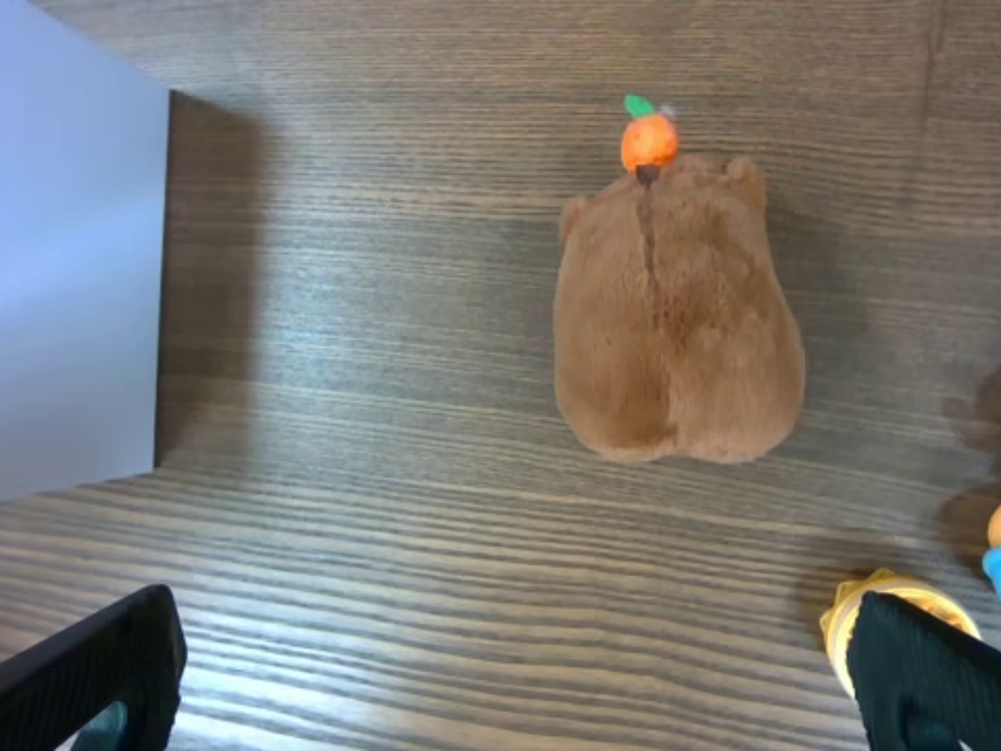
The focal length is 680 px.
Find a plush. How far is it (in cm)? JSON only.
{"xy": [678, 336], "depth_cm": 19.9}
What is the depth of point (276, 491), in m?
0.32
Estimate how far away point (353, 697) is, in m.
0.31
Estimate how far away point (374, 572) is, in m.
0.31
